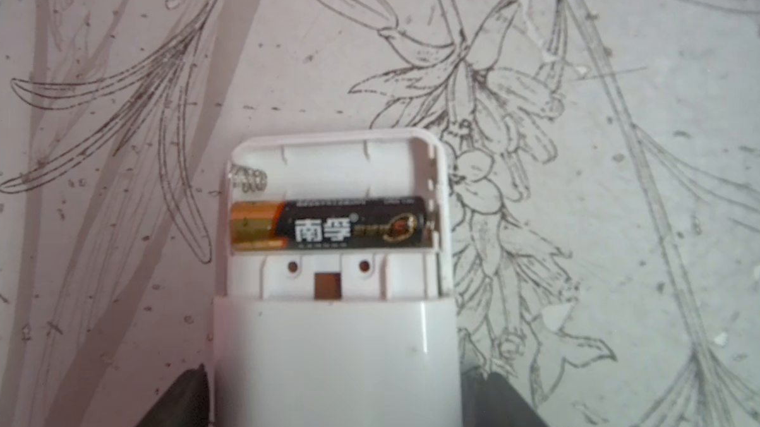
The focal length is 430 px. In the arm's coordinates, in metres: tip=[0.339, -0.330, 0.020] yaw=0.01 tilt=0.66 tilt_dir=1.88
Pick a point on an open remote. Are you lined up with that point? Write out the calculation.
Open remote: at (335, 330)
Spot straight below the gripper: (336, 401)
Gap right in the picture ~ 0.001 m
Gap up in the picture ~ 0.016 m
Picture right, in the arm's axes = (cos(yaw), sin(yaw)) = (cos(0.01), sin(0.01)) = (1.000, 0.010)
Picture up, in the arm's axes = (-sin(yaw), cos(yaw)) = (-0.010, 1.000)
Move = gap right * picture right + gap up * picture up = 0.001 * (1.000, 0.010) + 0.016 * (-0.010, 1.000) = (0.001, 0.016) m
New position = tip + move = (0.339, -0.330) + (0.001, 0.016) = (0.340, -0.314) m
Length of the move = sqrt(0.001**2 + 0.016**2) = 0.016 m
Lined up (within 0.02 m)? 0.016 < 0.02, so yes
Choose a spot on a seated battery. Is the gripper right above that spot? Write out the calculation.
Seated battery: at (331, 225)
Spot straight below the gripper: (336, 401)
Gap right in the picture ~ 0.000 m
Gap up in the picture ~ 0.036 m
Picture right, in the arm's axes = (cos(yaw), sin(yaw)) = (cos(0.01), sin(0.01)) = (1.000, 0.010)
Picture up, in the arm's axes = (-sin(yaw), cos(yaw)) = (-0.010, 1.000)
Move = gap right * picture right + gap up * picture up = 0.000 * (1.000, 0.010) + 0.036 * (-0.010, 1.000) = (0.000, 0.036) m
New position = tip + move = (0.339, -0.330) + (0.000, 0.036) = (0.339, -0.294) m
Length of the move = sqrt(0.000**2 + 0.036**2) = 0.036 m
Lined up (within 0.02 m)? 0.036 >= 0.02, so no
